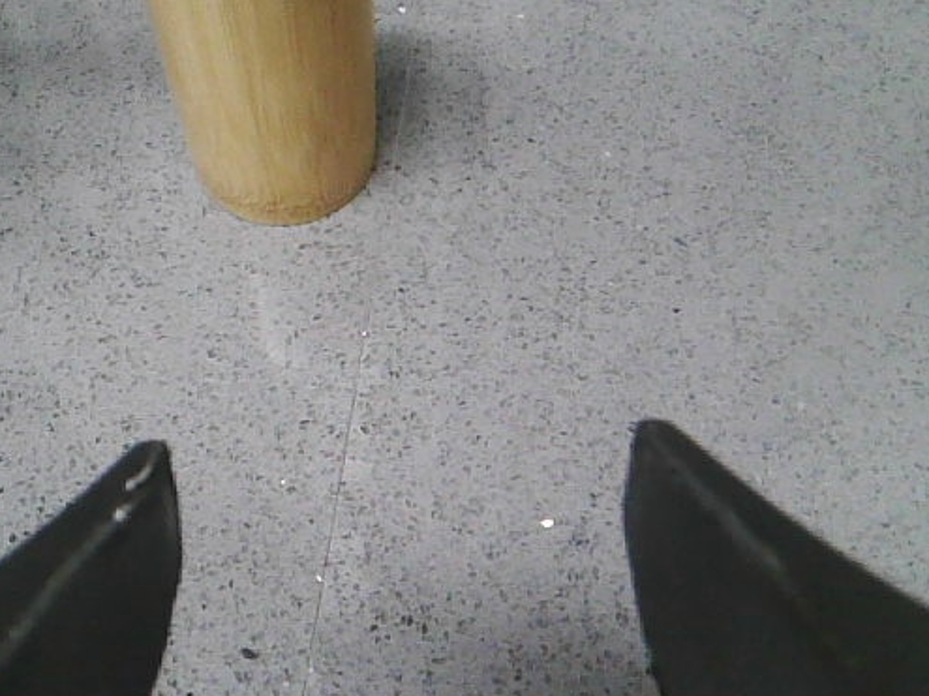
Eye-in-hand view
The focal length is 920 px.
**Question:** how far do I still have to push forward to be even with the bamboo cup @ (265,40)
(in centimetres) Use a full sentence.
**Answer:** Moving straight along its axis, the tool tip reaches the level of the bamboo cup @ (265,40) after 20.4 centimetres.

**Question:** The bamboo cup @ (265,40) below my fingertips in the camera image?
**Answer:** No.

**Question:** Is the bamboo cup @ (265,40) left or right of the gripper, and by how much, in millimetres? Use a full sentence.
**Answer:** To line the gripper up with the bamboo cup @ (265,40), it needs to move 46 millimetres left.

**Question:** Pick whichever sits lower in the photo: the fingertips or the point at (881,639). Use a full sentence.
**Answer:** In the photo, the point at (881,639) appears lower than the fingertips.

